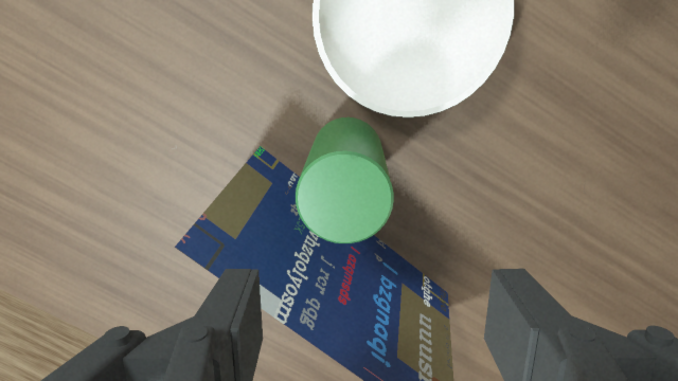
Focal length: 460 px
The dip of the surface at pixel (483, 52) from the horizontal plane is 58°.
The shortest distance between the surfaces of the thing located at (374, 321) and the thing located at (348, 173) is 10mm.
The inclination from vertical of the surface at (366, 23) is 90°.
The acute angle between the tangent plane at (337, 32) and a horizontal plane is 46°.
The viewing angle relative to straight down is 18°.
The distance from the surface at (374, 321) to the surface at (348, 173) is 84mm.
